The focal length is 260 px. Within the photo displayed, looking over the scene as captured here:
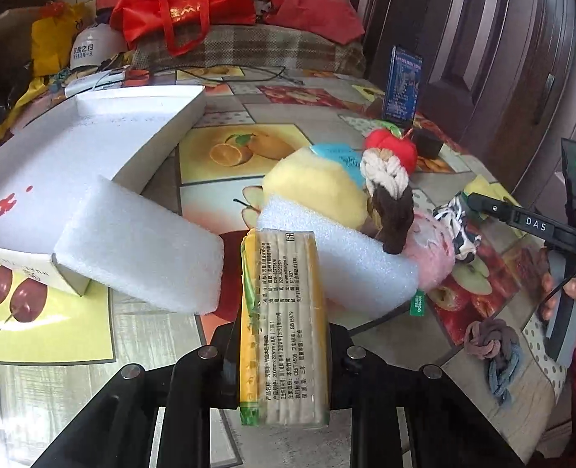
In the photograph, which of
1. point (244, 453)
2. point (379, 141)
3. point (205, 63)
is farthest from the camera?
point (205, 63)

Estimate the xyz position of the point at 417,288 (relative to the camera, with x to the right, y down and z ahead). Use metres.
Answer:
(0.084, 0.034, 0.146)

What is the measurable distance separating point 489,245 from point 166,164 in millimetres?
404

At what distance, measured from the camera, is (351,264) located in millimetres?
141

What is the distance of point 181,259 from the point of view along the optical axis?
133 millimetres

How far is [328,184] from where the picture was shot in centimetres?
15.4

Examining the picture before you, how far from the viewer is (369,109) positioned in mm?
454

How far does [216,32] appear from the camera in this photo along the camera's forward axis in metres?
0.538

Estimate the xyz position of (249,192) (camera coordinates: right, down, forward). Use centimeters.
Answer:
(-3.4, -3.7, 22.6)

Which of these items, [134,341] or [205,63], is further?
[205,63]

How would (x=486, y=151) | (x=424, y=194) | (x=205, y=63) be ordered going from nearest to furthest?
1. (x=424, y=194)
2. (x=486, y=151)
3. (x=205, y=63)

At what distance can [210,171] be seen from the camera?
236 mm

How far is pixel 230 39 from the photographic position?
1.873ft

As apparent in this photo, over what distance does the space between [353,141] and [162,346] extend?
1.166ft

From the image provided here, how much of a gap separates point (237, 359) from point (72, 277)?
125 mm

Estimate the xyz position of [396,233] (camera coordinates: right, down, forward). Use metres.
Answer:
(0.061, -0.001, 0.136)

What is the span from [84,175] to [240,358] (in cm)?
24.8

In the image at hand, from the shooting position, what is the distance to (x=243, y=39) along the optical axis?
58.2 centimetres

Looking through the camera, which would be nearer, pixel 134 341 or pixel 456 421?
pixel 456 421

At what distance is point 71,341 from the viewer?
0.104 metres

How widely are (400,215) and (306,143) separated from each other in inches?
8.53

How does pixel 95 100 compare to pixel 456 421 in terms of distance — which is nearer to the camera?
pixel 456 421

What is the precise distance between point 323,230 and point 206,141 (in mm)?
207
